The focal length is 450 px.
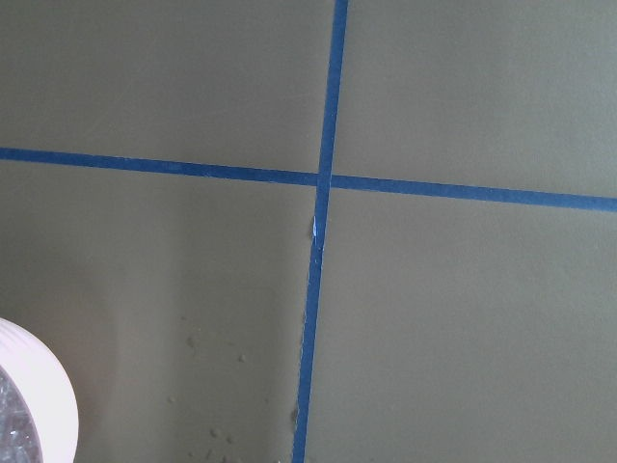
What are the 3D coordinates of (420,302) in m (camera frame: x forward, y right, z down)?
(0.352, 0.088, 0.057)

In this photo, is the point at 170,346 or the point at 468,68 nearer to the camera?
the point at 468,68

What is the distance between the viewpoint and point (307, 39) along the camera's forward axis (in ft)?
1.139

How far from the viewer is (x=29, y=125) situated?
370 millimetres

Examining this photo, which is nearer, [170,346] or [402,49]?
[402,49]

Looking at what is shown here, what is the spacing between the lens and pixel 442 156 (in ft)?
1.129

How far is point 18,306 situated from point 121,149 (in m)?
0.163

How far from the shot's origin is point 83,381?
0.379 m

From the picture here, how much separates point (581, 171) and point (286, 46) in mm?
244

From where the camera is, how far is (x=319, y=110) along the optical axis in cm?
35.0

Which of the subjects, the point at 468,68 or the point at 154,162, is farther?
the point at 154,162

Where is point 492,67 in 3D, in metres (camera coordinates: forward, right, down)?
(0.337, 0.138, -0.123)

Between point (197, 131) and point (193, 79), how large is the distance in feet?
0.135

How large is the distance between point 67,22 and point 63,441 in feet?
1.050

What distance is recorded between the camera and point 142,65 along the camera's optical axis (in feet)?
1.179

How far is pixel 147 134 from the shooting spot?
1.189 feet

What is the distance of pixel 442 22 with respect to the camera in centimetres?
33.8

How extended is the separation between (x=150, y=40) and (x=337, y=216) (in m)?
0.206

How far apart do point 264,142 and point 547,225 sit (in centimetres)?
22.8

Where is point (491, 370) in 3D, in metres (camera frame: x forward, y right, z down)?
(0.350, 0.143, 0.111)

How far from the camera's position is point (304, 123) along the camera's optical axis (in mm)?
351
